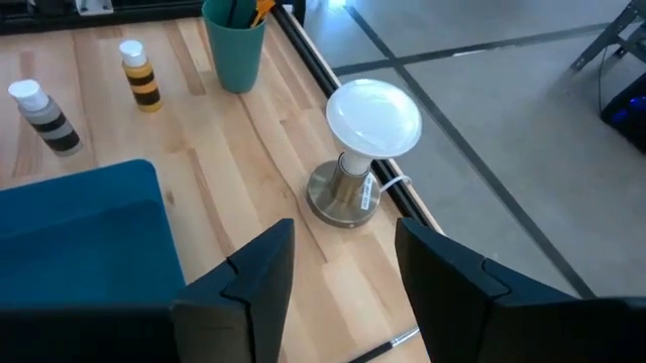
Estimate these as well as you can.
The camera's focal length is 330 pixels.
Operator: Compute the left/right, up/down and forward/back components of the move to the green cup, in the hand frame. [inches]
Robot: 4.9 left, 3.1 up, 14.7 forward
